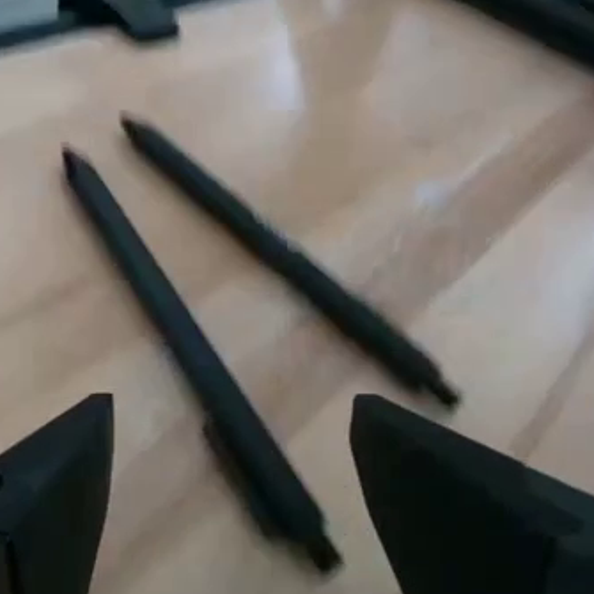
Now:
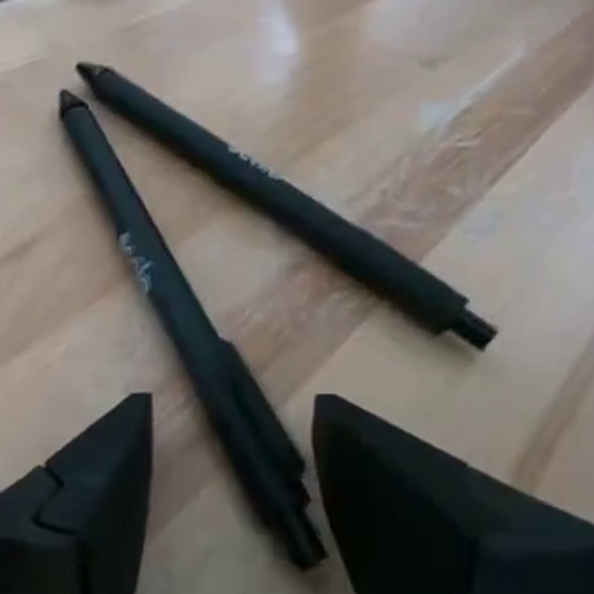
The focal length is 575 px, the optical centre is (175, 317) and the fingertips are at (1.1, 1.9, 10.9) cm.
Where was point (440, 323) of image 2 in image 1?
[418, 383]
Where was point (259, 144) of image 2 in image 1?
[279, 209]
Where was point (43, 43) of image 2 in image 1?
[85, 89]
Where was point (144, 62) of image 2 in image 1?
[176, 118]
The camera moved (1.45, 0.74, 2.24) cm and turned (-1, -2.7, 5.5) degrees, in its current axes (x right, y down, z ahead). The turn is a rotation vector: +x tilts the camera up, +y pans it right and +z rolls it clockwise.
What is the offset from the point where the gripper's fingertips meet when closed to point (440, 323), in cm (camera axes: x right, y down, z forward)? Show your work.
Same point in image 1: (418, 383)
Lens distortion: small
Corrected for the turn = (418, 383) rotated by (1, 2.7, -5.5) degrees = (455, 349)
Shift in y = 349 − 323 = 26 px
Pixels from centre = 349 − 317 = 32 px
Depth = (focal length × move down − pixels from centre × move ahead) / shift = (575 × 0.74 − 32 × 2.24) / 26 = (425.5 − 71.68) / 26 = 353.82 / 26 = 13.6 cm
Right of the camera = (x − centre x) × depth / focal length = (440 − 175) × 13.6 / 575 = 6.3 cm
Down from the camera = (y − centre y) × depth / focal length = (323 − 317) × 13.6 / 575 = 0.1 cm
From the fingertips = (right, down, depth) − fingertips = (6.3, 0.1, 13.6) − (1.1, 1.9, 10.9) = (5.2, -1.8, 2.7) cm
Would the fingertips close on that exact spot? no
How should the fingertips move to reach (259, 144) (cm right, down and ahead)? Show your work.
Same point in image 1: (279, 209)
Lens distortion: small
Corrected for the turn = (279, 209) rotated by (1, 2.7, -5.5) degrees = (296, 187)
Shift in y = 187 − 144 = 43 px
Pixels from centre = 187 − 317 = -130 px
Depth = (focal length × move down − pixels from centre × move ahead) / shift = (575 × 0.74 − (-130) × 2.24) / 43 = (425.5 − (-291.2)) / 43 = 716.7 / 43 = 16.7 cm
Right of the camera = (x − centre x) × depth / focal length = (259 − 175) × 16.7 / 575 = 2.4 cm
Down from the camera = (y − centre y) × depth / focal length = (144 − 317) × 16.7 / 575 = -5.0 cm
From the fingertips = (right, down, depth) − fingertips = (2.4, -5.0, 16.7) − (1.1, 1.9, 10.9) = (1.3, -6.9, 5.8) cm
Would the fingertips close on that exact spot? no
